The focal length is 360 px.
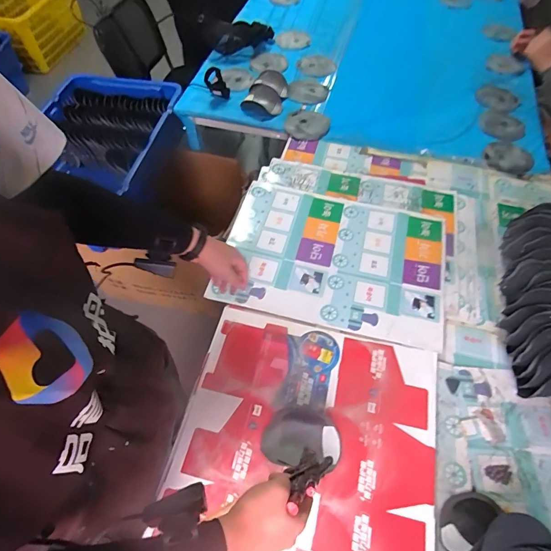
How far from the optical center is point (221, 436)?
0.682 m

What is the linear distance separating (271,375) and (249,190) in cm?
54.6

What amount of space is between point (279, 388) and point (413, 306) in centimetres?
35.8

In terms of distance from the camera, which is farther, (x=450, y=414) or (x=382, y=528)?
(x=450, y=414)

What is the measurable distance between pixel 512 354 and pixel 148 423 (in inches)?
27.84

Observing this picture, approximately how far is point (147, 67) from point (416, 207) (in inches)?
67.01

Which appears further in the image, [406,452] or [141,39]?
[141,39]

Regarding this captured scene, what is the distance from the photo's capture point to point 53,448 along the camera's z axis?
296 millimetres

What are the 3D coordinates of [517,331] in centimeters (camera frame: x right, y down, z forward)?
(49.5, 11.4, 72.6)

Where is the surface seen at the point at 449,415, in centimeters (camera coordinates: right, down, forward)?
(34.9, 28.0, 71.0)

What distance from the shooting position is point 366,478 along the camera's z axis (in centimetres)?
64.2

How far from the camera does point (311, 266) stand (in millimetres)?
880

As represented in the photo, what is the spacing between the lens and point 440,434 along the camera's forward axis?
2.277ft

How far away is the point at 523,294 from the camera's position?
2.521 ft

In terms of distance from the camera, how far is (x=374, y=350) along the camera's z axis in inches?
30.01

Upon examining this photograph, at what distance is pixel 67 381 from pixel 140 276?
3.969 ft

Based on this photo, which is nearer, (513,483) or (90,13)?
(513,483)

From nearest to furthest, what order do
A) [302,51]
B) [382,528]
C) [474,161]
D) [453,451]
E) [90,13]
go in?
[382,528], [453,451], [474,161], [302,51], [90,13]

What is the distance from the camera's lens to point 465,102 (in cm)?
135.2

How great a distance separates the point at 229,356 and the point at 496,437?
0.553 m

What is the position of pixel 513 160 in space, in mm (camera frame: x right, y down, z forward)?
(739, -358, 1105)

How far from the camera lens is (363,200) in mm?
1010

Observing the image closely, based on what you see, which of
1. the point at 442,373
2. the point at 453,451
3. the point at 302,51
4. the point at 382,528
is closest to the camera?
the point at 382,528
